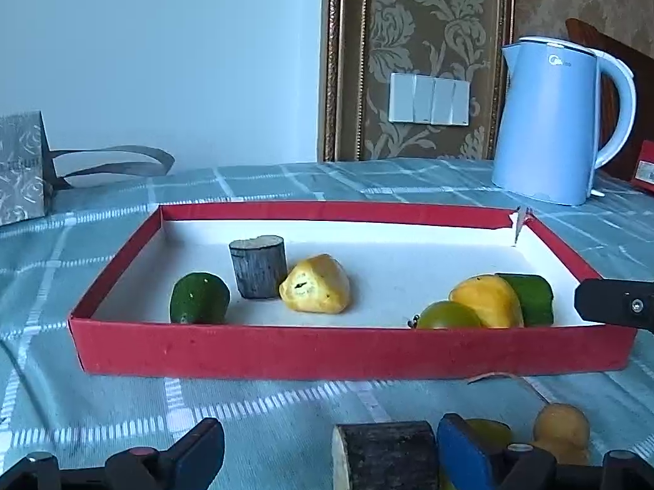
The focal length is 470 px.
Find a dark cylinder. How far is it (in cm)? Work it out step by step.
Location: (258, 268)
Edge pixels: (255, 238), (266, 299)
Span in pixels = √((266 − 255)² + (299 − 238)²) = 62 px
Actual span ≈ 3.9 cm
Depth = focal length × actual span / span in pixels = 470 × 3.9 / 62 = 29.6 cm
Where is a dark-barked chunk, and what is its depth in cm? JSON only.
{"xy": [386, 470], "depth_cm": 14.0}
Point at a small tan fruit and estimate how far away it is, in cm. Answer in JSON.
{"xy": [561, 430], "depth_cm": 17.8}
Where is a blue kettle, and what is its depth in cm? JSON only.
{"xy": [555, 124], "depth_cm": 54.9}
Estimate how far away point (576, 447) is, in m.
0.169
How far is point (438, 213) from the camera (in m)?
0.388
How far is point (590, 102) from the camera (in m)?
0.535
